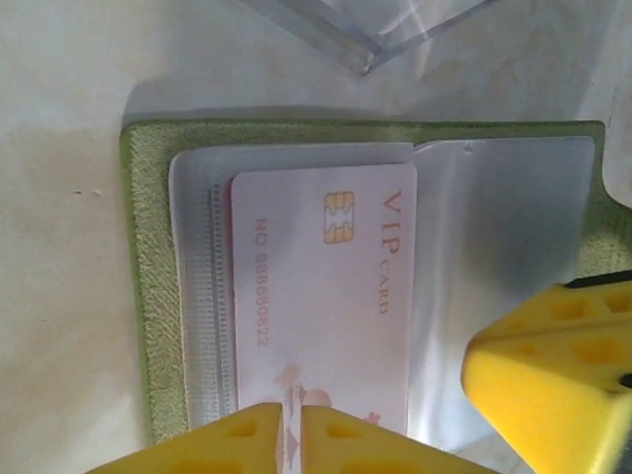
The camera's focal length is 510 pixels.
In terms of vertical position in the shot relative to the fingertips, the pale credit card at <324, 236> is further up.
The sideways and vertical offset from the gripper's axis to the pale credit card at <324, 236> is 7 millimetres to the right and 24 millimetres up.
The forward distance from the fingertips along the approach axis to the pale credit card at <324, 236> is 33 millimetres.
